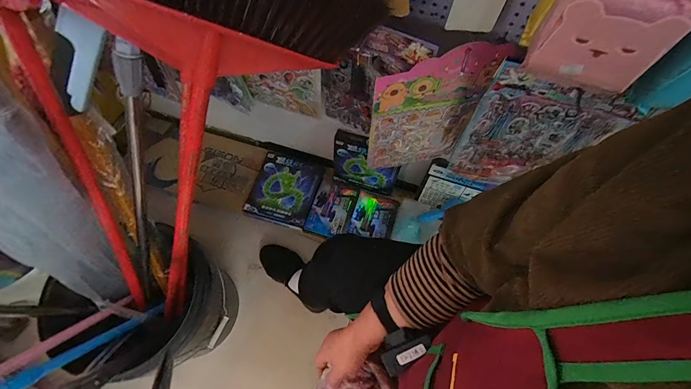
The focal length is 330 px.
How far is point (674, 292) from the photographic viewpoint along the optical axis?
14.4cm

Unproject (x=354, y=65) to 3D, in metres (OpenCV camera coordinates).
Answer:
(0.014, -0.210, 0.543)

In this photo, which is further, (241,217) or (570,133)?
(241,217)

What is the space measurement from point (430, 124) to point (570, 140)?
0.725 feet

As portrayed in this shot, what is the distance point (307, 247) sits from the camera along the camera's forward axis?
3.220ft

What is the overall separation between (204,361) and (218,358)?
35mm

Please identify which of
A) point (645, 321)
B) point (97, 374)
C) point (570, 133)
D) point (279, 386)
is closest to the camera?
point (645, 321)

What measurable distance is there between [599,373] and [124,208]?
0.722 meters

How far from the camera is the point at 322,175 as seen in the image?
106.1 centimetres

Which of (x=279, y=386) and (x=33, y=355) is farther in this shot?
(x=279, y=386)

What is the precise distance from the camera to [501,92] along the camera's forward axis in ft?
1.589

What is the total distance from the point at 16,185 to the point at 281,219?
593 millimetres

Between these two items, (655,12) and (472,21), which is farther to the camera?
(472,21)

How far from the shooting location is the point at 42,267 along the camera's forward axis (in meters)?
0.533

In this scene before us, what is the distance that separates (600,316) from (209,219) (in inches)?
39.42

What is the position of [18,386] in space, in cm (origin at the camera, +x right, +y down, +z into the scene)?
(-49.3, 28.8, 50.1)

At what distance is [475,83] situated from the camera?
515 millimetres

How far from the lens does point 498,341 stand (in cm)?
22.8

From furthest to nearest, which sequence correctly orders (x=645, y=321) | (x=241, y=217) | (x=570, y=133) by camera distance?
1. (x=241, y=217)
2. (x=570, y=133)
3. (x=645, y=321)

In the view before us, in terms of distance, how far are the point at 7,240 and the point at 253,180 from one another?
2.027 feet

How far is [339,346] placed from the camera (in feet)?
1.545

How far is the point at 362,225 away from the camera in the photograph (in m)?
0.958

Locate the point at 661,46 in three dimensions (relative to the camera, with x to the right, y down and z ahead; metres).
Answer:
(0.301, -0.141, 0.317)
